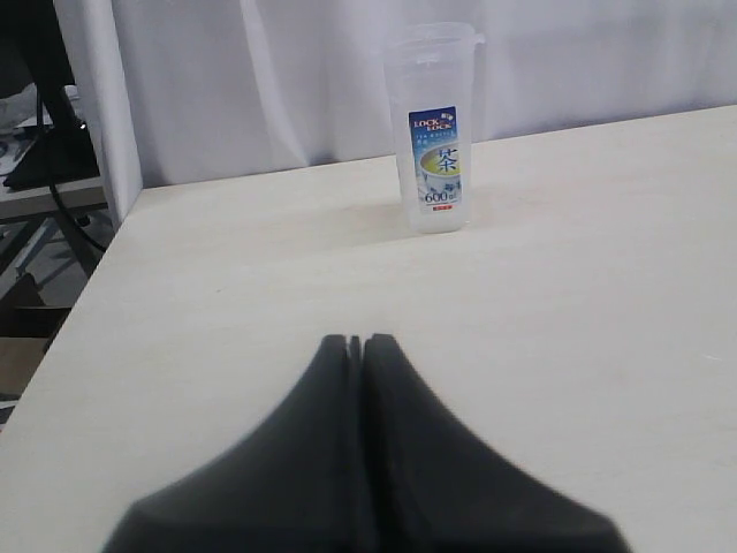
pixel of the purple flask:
Not visible
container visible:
Yes
